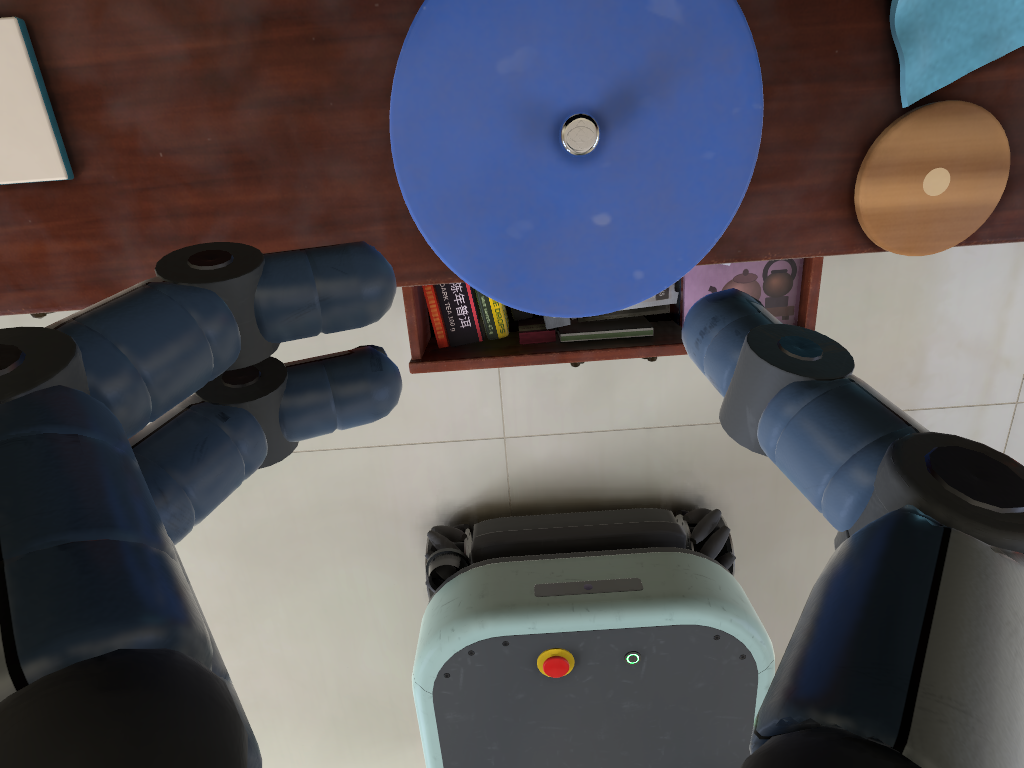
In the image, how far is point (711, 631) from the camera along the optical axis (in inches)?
28.40

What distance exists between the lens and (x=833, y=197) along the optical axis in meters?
0.405

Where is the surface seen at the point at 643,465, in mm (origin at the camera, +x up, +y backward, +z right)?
(-131, -932, 212)

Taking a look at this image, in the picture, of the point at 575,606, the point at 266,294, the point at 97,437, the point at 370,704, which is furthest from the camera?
the point at 370,704

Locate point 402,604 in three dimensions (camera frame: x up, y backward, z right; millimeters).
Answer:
(-392, -1026, -194)

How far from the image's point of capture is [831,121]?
0.387 m

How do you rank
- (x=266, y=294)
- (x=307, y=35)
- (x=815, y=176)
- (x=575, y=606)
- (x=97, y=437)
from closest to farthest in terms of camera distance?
1. (x=97, y=437)
2. (x=266, y=294)
3. (x=307, y=35)
4. (x=815, y=176)
5. (x=575, y=606)

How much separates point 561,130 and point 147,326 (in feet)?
0.842

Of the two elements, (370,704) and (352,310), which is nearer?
(352,310)

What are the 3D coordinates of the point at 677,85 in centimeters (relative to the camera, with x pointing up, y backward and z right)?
(15.5, -29.9, 8.6)

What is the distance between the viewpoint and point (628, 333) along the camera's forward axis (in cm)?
65.2

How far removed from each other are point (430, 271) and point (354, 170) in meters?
0.084

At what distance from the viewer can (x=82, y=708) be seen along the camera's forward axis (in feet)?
0.124

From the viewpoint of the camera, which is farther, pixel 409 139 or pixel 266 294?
pixel 409 139

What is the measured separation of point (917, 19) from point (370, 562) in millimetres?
965

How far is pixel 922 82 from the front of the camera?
375mm

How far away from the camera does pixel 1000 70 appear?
0.378 meters

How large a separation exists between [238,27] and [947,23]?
44.7cm

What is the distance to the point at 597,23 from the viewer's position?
28.9cm

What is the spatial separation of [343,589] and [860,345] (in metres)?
0.929

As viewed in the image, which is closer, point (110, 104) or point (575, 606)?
point (110, 104)

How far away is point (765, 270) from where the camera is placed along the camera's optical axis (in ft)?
2.052

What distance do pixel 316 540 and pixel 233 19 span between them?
2.631ft
